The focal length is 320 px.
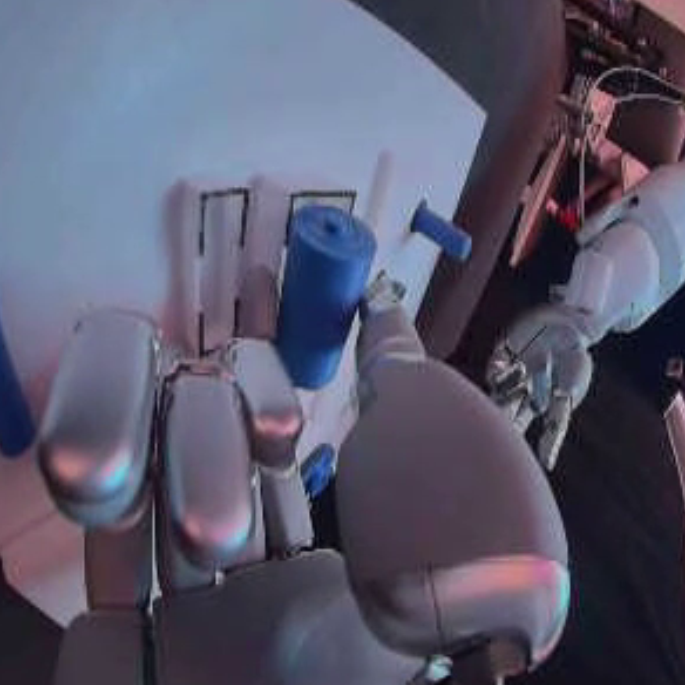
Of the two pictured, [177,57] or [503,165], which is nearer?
[177,57]

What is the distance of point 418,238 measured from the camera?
0.25 meters

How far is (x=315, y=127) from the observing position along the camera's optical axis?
0.412ft

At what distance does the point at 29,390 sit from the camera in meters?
0.07

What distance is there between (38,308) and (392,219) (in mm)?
194

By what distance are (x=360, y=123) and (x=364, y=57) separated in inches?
1.03

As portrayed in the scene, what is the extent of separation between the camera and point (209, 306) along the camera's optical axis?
117 mm

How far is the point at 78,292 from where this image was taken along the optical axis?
0.255 ft

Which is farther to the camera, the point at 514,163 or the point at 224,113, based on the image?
the point at 514,163

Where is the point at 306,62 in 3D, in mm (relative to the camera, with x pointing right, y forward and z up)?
(-12, 107, 89)

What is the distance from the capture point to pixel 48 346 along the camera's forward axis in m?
0.07

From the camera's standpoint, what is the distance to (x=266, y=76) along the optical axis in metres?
0.10

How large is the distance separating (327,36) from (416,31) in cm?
7.0

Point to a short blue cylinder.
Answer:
[322, 292]

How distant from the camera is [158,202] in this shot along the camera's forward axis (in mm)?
89

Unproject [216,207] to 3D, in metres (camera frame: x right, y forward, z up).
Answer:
(-0.042, 0.099, 0.037)

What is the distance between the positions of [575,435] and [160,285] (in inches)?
67.13

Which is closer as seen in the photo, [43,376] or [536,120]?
[43,376]
